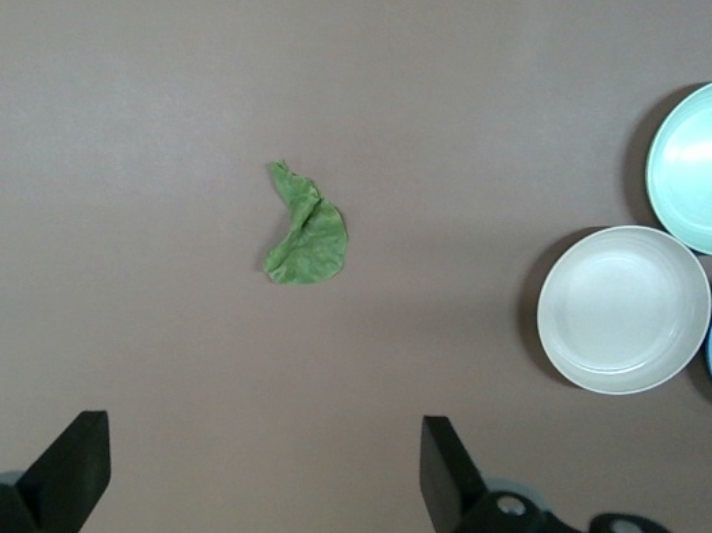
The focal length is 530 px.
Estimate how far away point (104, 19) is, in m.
0.590
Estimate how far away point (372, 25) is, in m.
0.589
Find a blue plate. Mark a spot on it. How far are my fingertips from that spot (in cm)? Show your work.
Where the fingertips would meet: pixel (266, 442), depth ≈ 16.4 cm
Blue plate: pixel (692, 151), depth ≈ 59.2 cm
Ahead = object depth − fingertip depth = 59.2 − 16.4 = 42.8 cm
Right of the fingertips ≈ 45.3 cm
Down from the fingertips ≈ -16.5 cm
Distance = √(ahead² + right² + down²) = √(42.8² + 45.3² + (-16.5)²) = 64.5 cm
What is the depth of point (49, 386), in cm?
64.1
